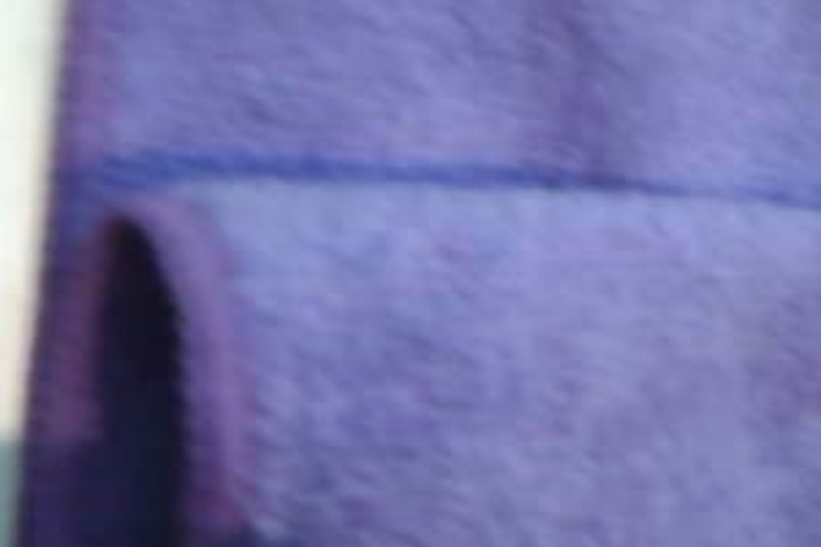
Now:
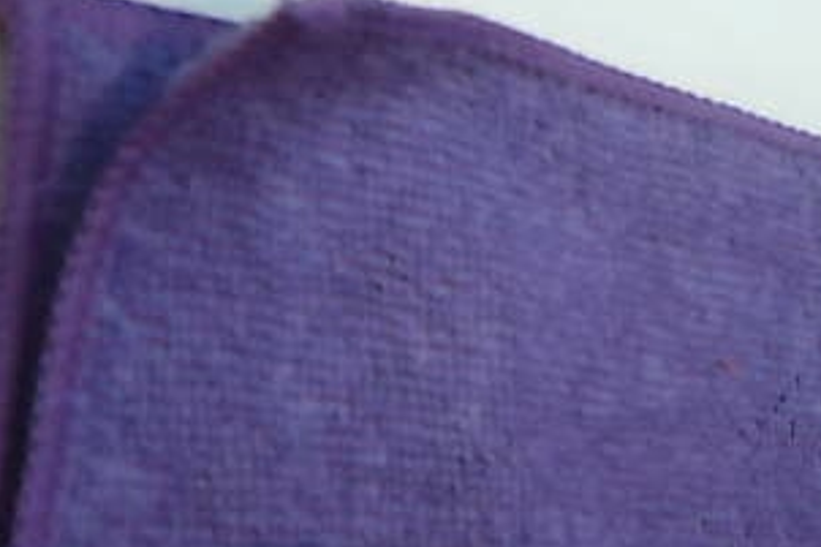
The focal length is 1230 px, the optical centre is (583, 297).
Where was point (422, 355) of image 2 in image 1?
moved
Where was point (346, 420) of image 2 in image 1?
moved
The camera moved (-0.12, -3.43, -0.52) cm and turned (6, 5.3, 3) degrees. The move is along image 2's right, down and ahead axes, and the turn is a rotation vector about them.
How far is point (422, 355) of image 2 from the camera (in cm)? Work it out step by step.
Same point in image 1: it moved, so can't triangulate
Depth ≈ 15.9 cm
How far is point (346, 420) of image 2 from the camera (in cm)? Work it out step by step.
Same point in image 1: it moved, so can't triangulate
Depth ≈ 15.2 cm
